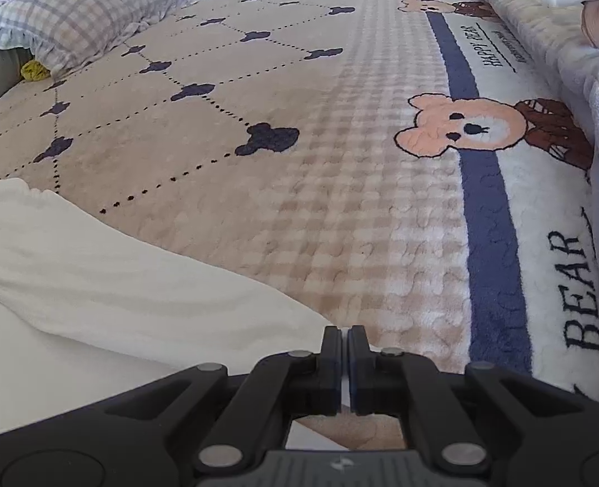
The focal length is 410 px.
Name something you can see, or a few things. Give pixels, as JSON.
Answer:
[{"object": "white garment", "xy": [86, 270]}]

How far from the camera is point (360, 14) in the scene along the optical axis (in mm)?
774

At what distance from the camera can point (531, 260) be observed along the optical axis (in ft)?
0.767

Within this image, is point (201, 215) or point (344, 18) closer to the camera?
point (201, 215)

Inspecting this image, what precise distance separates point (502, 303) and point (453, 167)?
0.471ft

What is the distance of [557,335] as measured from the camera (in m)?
0.193

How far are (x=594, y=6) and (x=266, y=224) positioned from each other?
299 mm

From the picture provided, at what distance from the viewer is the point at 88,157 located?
444 mm

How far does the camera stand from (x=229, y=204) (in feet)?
1.089

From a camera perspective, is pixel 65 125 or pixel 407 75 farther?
pixel 65 125

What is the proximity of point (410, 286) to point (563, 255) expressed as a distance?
0.352ft

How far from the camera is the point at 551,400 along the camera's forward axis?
2.58 inches

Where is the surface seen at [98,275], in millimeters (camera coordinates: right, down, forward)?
(-139, 22, 260)

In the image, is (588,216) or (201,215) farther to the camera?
(201,215)

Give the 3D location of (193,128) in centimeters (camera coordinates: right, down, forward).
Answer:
(-12.2, -12.9, 44.8)

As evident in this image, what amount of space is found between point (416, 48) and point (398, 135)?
0.294m

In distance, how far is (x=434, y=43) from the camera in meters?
0.579

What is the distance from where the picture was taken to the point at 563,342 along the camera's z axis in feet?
0.618
